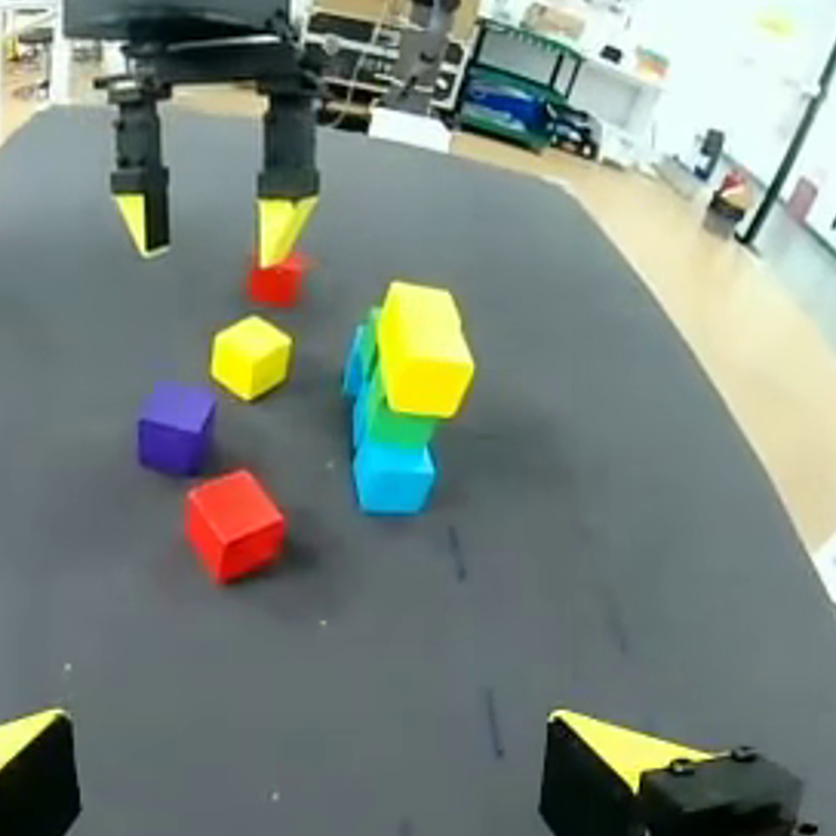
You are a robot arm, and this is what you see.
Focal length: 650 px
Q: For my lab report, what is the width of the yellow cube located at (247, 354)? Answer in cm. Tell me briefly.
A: 4.2 cm wide.
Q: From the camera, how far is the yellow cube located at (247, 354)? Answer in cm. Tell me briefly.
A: Its depth is about 33.5 cm.
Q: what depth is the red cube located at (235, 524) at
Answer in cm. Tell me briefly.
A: Roughly 26.0 cm.
